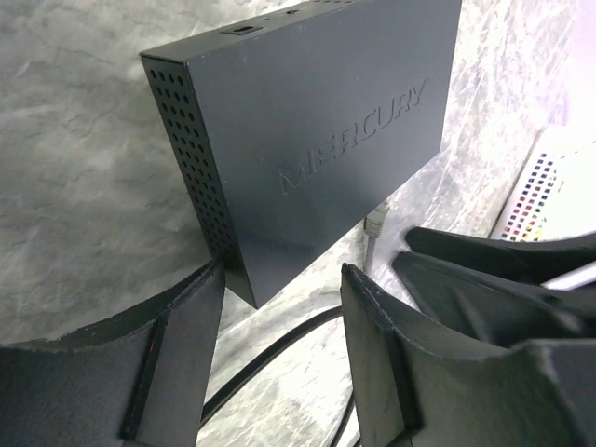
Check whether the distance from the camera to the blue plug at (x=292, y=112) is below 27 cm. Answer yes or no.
I can't find the blue plug in this picture.
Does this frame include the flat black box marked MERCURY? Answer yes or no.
yes
